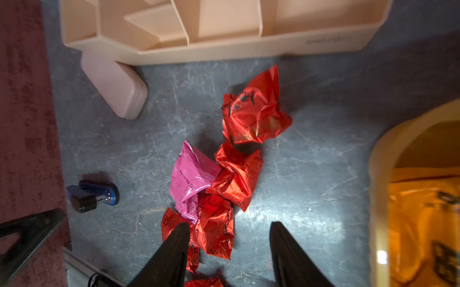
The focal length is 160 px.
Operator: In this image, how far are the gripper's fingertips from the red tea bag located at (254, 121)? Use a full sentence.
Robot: The Euclidean distance from the gripper fingertips to the red tea bag located at (254, 121) is 98 millimetres.
